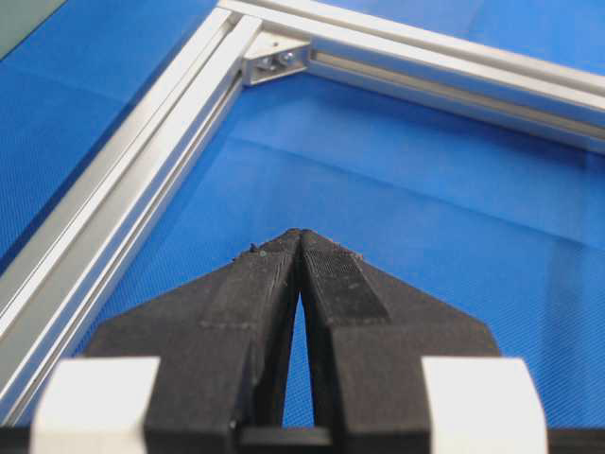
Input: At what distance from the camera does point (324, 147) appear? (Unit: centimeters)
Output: 31.9
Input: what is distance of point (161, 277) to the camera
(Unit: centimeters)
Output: 26.3
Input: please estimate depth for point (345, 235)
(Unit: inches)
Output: 11.1
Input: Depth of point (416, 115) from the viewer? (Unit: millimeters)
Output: 339
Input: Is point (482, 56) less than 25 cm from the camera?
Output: No.
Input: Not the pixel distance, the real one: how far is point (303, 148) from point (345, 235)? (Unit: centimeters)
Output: 5.9
